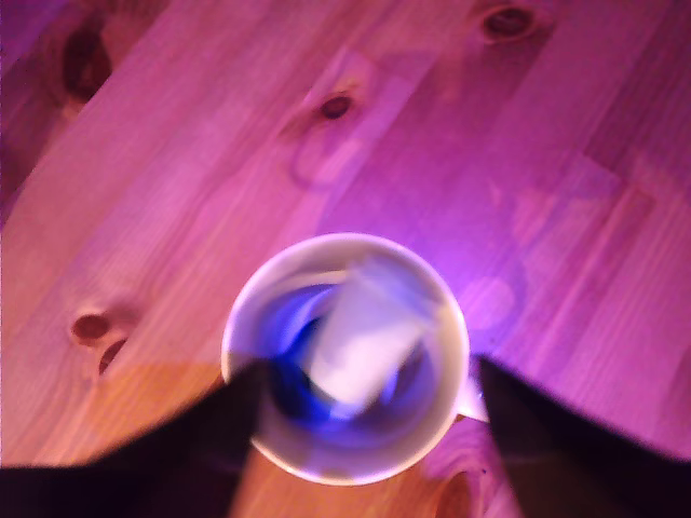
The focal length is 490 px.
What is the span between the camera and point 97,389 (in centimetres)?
23.0

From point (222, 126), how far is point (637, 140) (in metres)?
0.221

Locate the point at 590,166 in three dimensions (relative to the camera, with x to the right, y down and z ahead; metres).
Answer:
(0.127, -0.051, 0.259)

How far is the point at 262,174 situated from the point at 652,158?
207 mm

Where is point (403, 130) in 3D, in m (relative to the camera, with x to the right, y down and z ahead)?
(0.029, -0.071, 0.260)

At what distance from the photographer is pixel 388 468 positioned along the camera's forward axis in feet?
0.493

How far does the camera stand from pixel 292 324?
22.6 cm

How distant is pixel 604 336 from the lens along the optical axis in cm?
24.2

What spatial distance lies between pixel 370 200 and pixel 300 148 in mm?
46

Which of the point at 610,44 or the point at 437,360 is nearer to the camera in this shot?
the point at 437,360

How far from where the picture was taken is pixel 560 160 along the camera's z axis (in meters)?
0.259

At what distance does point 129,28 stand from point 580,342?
0.943ft

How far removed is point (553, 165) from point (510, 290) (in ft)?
0.237

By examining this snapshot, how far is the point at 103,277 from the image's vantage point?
240 mm

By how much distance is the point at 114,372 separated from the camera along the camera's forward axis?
232mm

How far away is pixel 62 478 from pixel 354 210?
0.205 metres

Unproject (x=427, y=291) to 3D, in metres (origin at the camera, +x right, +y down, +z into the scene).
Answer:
(0.026, 0.009, 0.159)

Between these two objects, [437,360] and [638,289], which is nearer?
[437,360]

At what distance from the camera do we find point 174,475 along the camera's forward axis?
0.077 metres

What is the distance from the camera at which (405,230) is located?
24.9 cm
